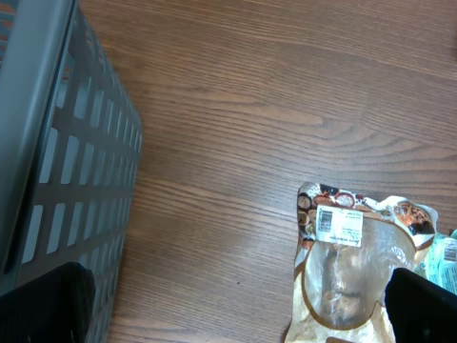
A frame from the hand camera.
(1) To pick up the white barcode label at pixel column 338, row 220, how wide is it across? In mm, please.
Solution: 48 mm.
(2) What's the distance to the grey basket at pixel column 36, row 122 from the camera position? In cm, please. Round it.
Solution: 11 cm.
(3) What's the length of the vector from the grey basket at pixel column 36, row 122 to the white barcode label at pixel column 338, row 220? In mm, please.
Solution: 303 mm.
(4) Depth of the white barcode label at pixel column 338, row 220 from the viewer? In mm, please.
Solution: 339 mm.
